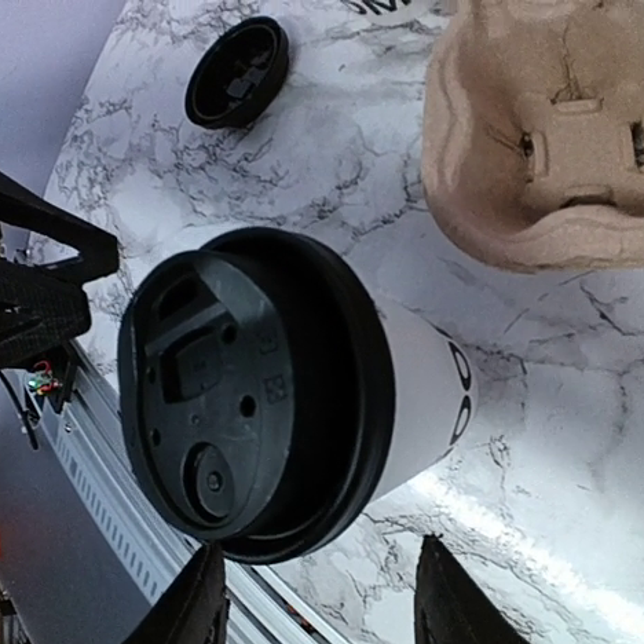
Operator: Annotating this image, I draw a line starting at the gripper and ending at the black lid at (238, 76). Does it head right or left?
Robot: left
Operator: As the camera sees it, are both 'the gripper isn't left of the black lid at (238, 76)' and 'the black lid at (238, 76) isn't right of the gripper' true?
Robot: yes
